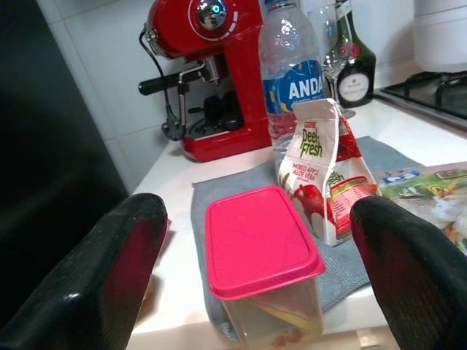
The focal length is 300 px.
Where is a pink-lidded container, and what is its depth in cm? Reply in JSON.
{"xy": [265, 262], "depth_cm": 16.8}
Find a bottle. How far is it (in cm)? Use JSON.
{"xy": [290, 68], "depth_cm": 28.0}
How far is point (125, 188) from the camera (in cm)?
78.5
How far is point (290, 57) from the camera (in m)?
0.279
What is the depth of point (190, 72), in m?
0.511
